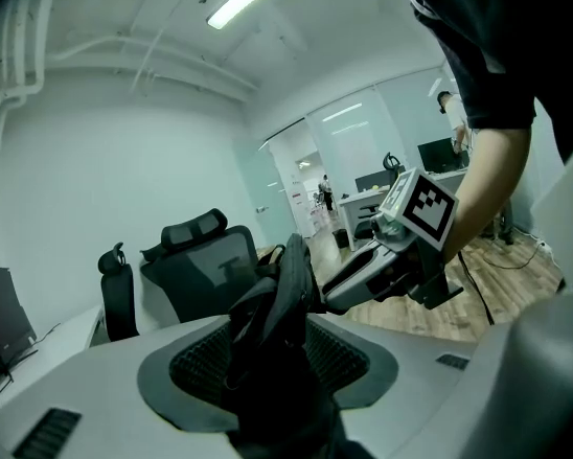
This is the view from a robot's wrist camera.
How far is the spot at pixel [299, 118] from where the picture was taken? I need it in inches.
110.2 in
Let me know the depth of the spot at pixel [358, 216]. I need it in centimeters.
235.0 cm
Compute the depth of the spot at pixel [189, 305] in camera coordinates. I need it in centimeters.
59.7 cm
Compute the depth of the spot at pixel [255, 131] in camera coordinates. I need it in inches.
127.1 in
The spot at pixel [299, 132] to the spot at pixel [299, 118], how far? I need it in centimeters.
55.6 cm
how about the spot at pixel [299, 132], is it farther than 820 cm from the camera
No
